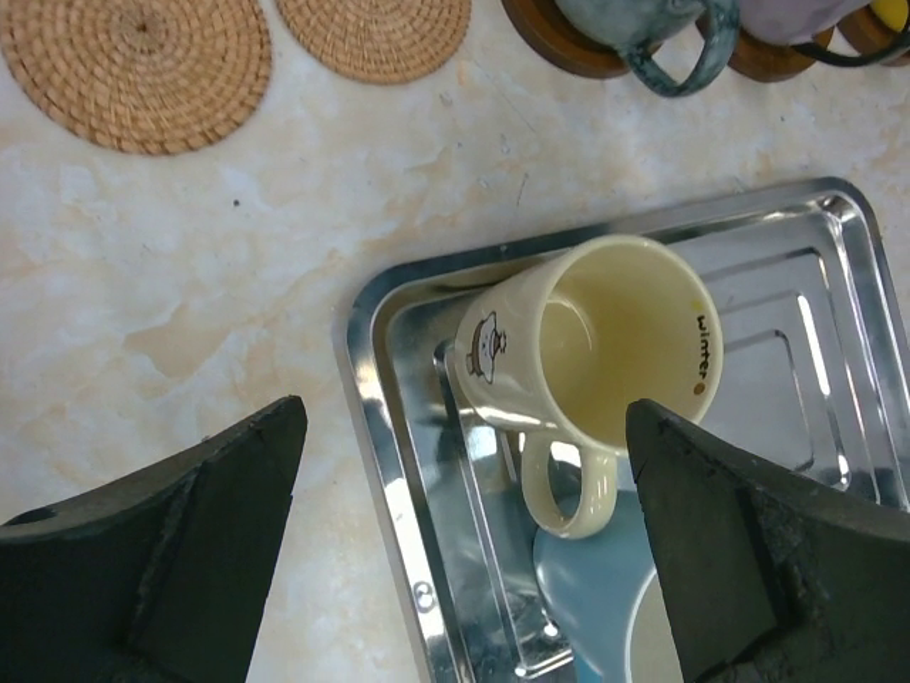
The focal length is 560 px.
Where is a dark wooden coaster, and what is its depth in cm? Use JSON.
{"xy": [860, 27], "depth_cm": 36.4}
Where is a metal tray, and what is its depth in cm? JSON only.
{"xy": [788, 256], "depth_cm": 34.6}
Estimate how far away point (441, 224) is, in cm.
28.2
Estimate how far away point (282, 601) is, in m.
0.248
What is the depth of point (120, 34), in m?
0.239
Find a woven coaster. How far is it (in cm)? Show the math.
Position in the image: (374, 41)
Edges: (300, 41), (461, 41)
Apparent size = 461 - 300 = 161 px
True size ~ 8.1 cm
Distance = focal length * true size / apparent size = 560 * 8.1 / 161 = 28.2 cm
